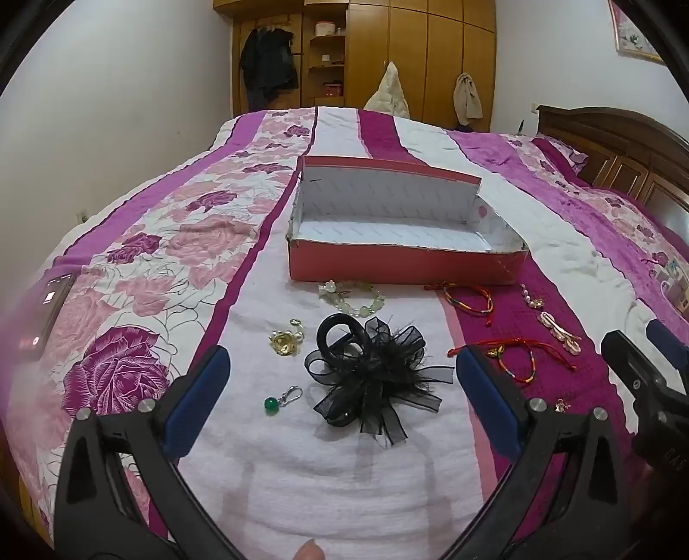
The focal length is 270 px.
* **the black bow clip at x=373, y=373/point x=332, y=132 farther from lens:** point x=332, y=132
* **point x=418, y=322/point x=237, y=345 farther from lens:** point x=418, y=322
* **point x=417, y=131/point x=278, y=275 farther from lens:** point x=417, y=131
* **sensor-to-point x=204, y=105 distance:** 201 centimeters
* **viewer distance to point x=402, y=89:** 208 centimeters
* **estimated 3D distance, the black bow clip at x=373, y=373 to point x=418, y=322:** 9 centimeters
